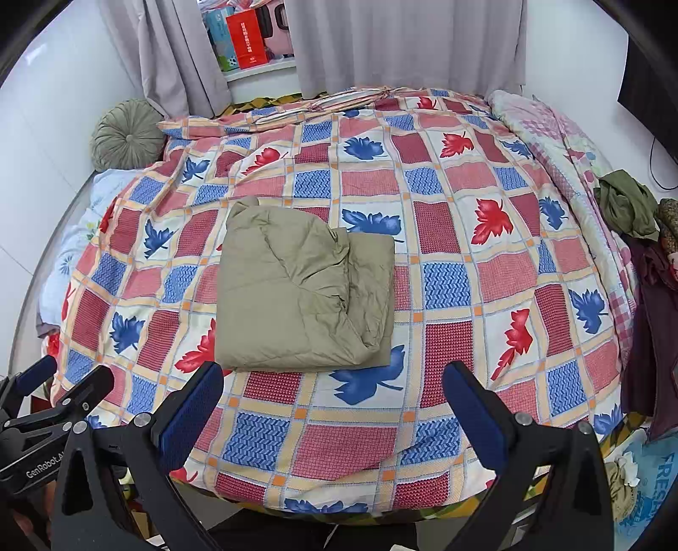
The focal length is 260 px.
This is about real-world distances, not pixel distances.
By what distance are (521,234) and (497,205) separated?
0.095m

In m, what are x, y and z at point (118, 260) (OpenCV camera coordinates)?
(-0.602, -0.085, 0.560)

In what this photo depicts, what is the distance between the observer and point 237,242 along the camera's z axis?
0.441m

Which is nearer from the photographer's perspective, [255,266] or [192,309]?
[255,266]

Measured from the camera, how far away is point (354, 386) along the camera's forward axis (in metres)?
0.409

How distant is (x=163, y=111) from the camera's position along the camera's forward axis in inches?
29.43

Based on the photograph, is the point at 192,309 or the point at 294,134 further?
the point at 294,134

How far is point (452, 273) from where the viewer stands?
482 mm

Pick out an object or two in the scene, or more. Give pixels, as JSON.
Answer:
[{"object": "crumpled dark-green cloth", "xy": [626, 203]}, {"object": "red box", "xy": [248, 40]}, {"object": "pink-patterned quilt", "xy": [563, 140]}]

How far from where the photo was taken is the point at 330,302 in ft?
1.202

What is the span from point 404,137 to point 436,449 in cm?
79.6

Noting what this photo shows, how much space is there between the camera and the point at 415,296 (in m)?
0.474

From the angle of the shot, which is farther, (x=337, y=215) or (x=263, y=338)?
(x=337, y=215)

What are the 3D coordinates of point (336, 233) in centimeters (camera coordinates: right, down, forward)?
(0.9, -9.6, 43.8)

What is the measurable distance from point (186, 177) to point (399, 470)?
3.091 feet

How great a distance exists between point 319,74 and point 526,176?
2.817 ft

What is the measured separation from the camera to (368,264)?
421mm

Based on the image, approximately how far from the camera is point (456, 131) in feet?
2.154
